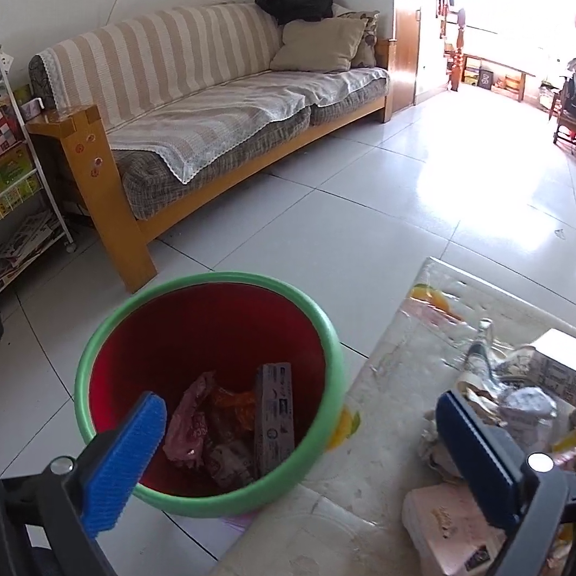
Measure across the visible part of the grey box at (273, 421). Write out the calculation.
Actual span ≈ 4.6 cm
Edge pixels: (254, 421), (293, 421)
Span in the image = 293 − 254 = 39 px
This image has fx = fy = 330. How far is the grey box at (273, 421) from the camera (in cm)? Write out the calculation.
Distance = focal length × actual span / span in the image = 330 × 4.6 / 39 = 38.9 cm
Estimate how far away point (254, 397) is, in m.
0.43
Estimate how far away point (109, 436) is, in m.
0.08
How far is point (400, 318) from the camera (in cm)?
33.6
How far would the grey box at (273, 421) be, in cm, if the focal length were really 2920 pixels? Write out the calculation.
Distance = focal length × actual span / span in the image = 2920 × 4.6 / 39 = 344.4 cm
